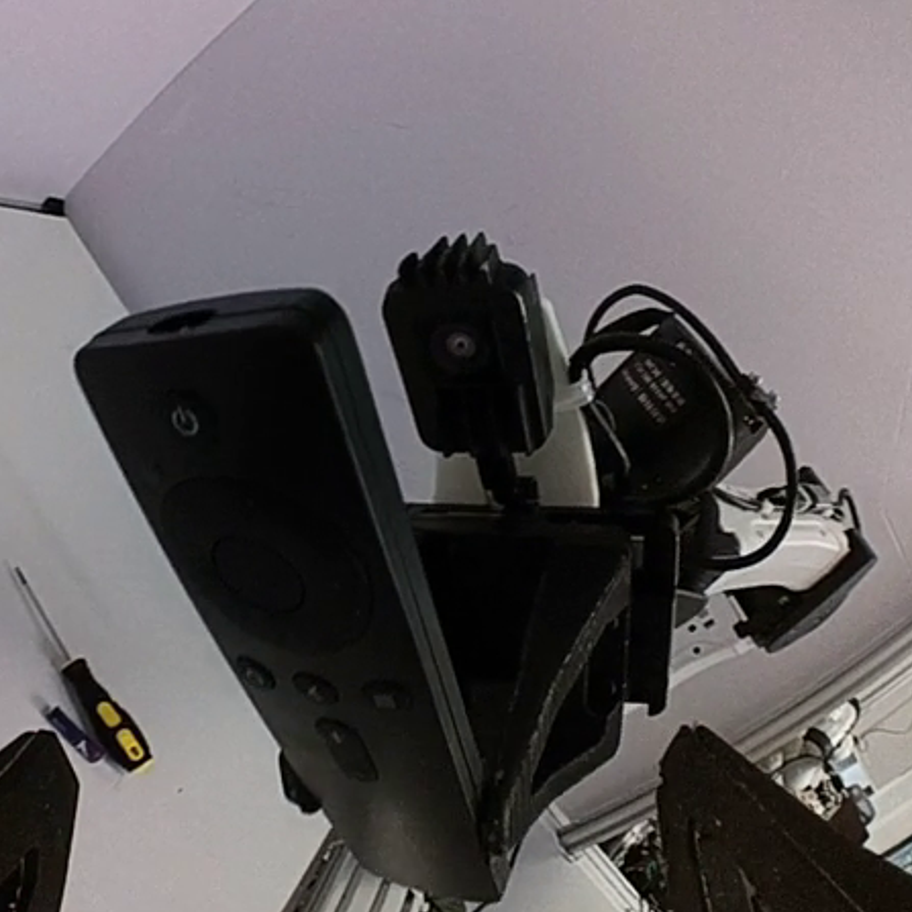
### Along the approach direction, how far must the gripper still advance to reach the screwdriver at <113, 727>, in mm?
210 mm

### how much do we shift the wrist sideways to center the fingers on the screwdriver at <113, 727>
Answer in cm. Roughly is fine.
left 16 cm

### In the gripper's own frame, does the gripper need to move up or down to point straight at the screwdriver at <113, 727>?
down

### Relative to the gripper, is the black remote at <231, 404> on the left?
yes

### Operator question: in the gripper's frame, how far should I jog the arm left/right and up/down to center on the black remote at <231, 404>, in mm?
left 15 mm, up 55 mm

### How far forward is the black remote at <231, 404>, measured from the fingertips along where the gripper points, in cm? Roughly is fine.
1 cm

